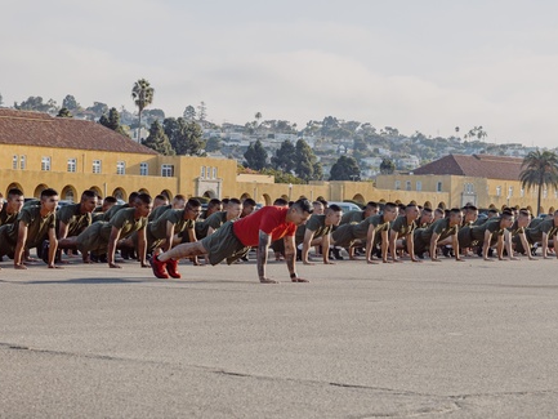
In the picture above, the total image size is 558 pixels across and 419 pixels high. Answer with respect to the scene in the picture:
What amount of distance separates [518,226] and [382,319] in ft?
72.2

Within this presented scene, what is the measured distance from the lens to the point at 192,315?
1181 centimetres

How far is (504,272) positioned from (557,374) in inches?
628

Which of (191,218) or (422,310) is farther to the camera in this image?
(191,218)

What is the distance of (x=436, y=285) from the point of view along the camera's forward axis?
1821 centimetres

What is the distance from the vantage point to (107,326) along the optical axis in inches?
415

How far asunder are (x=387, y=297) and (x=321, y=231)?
12173mm

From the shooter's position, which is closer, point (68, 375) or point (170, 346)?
point (68, 375)

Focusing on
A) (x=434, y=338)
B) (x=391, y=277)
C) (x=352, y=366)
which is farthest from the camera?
(x=391, y=277)

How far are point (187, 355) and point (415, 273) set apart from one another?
13792 millimetres

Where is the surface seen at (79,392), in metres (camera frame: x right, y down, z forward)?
(-1.02, 0.94, 7.00)

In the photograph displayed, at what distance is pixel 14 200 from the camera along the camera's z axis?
805 inches

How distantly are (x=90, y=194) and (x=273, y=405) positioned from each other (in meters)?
16.5

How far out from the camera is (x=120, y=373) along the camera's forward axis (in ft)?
25.5

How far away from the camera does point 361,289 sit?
1673cm

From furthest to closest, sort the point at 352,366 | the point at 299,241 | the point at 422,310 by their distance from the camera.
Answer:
the point at 299,241
the point at 422,310
the point at 352,366

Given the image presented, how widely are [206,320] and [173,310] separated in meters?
1.15

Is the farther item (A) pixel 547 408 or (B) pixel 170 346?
(B) pixel 170 346

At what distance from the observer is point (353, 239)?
29.2m

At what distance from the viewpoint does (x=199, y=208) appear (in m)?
23.0

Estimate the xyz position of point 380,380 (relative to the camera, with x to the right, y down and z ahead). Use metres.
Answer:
(0.58, 0.97, 7.61)

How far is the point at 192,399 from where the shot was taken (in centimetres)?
686

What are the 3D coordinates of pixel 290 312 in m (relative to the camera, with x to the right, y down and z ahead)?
(0.11, 0.94, 12.28)
